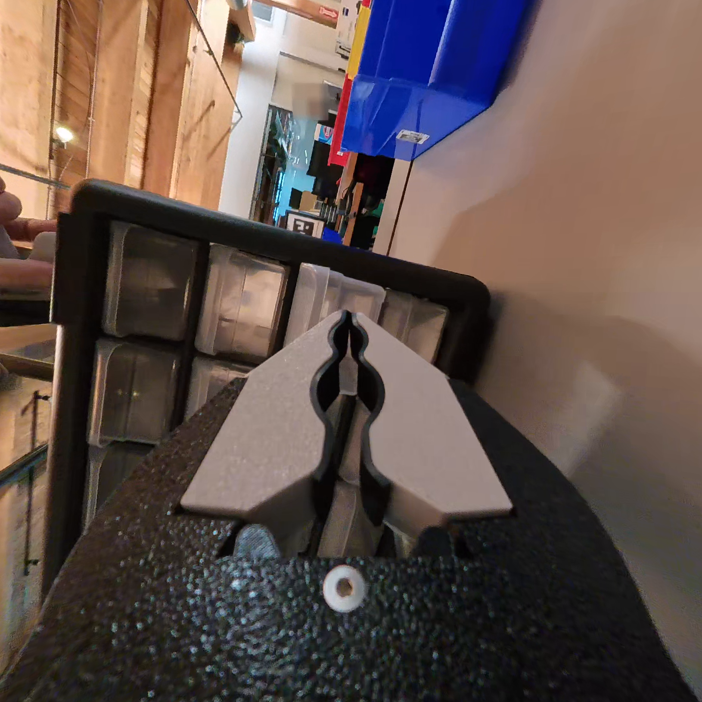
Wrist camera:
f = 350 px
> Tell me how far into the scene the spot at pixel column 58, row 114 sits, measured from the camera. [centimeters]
Somewhere near 316.7 cm.
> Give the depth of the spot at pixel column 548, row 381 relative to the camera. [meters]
Close to 0.141 m.
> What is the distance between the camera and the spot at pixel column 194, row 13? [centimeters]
The depth is 441.7 cm.
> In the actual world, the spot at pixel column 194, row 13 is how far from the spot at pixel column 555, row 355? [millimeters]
approx 6420 mm
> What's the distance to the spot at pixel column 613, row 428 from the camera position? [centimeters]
It's about 10.8 cm away.
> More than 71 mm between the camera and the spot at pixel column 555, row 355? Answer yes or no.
yes
